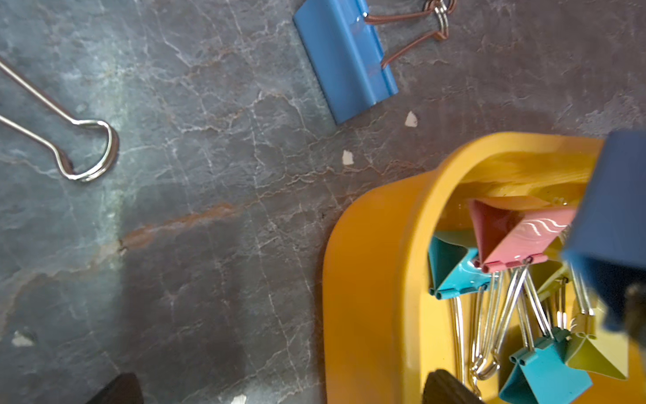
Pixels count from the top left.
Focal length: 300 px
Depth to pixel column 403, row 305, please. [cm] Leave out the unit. 8.0
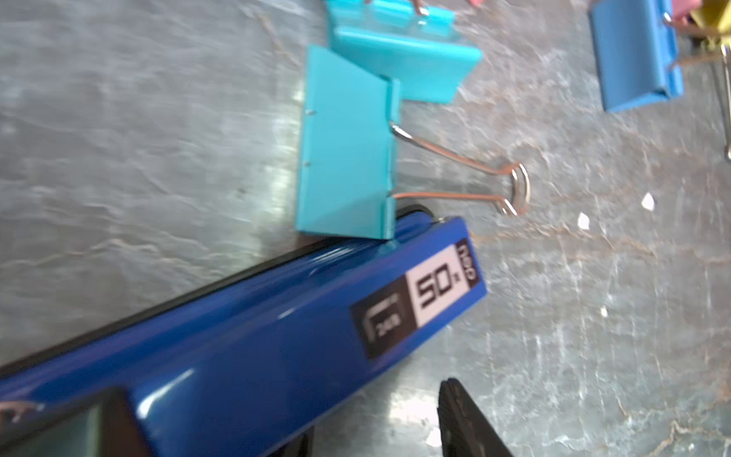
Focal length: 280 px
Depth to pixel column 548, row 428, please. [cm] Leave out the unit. 12.4
